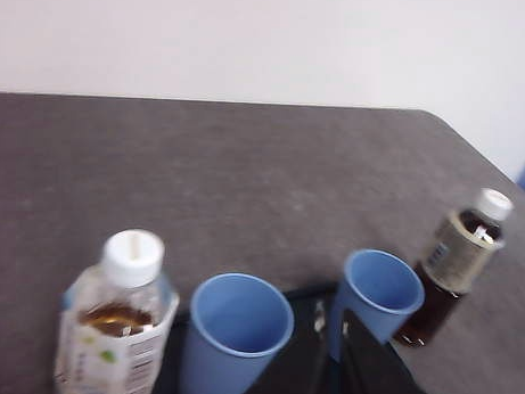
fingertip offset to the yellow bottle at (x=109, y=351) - 13.3 centimeters to the left, 11.8 centimeters down, 15.0 centimeters forward
